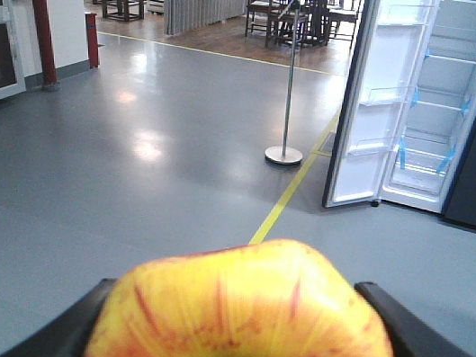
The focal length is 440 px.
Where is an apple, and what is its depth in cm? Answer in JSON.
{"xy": [251, 337], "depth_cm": 8.4}
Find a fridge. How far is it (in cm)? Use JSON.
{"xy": [426, 54], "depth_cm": 241.9}
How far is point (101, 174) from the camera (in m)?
2.777
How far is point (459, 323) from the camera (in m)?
1.870
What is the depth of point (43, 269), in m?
1.964
